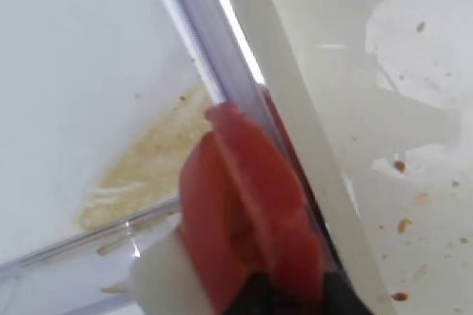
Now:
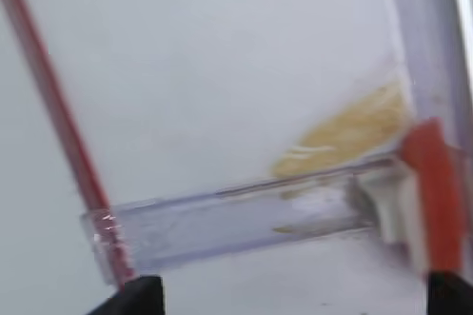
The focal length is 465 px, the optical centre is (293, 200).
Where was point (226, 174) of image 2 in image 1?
[26, 235]
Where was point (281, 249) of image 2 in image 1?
[122, 312]
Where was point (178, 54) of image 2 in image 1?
out of view
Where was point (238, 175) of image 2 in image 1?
[40, 234]
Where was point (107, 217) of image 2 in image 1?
out of view
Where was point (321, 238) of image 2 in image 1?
hidden
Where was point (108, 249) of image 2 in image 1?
out of view
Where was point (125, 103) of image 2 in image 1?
out of view
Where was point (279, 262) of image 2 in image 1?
out of view
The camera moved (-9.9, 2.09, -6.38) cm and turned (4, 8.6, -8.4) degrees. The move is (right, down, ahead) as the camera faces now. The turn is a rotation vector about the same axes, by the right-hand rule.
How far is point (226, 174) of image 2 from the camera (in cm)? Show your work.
Match in image 1: (26, 235)
Lens distortion: small
Without the rotation = (26, 235) rotated by (-4, -8.6, 8.4) degrees = (-83, 224)
Disparity in x = -83 - 226 = -309 px
Pixels from centre = -83 - 293 = -376 px
Depth = (focal length · move right - pixels from centre · move ahead) / disparity = (465 · (-9.9) - (-376) · (-6.38)) / (-309) = (-4603.5 - 2398.88) / (-309) = -7002.38 / (-309) = 22.7 cm
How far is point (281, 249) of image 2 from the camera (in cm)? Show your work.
Match in image 1: (122, 312)
Lens distortion: small
Without the rotation = (122, 312) rotated by (-4, -8.6, 8.4) degrees = (15, 322)
Disparity in x = 15 - 281 = -266 px
Pixels from centre = 15 - 293 = -278 px
Depth = (focal length · move right - pixels from centre · move ahead) / disparity = (465 · (-9.9) - (-278) · (-6.38)) / (-266) = (-4603.5 - 1773.64) / (-266) = -6377.14 / (-266) = 24.0 cm
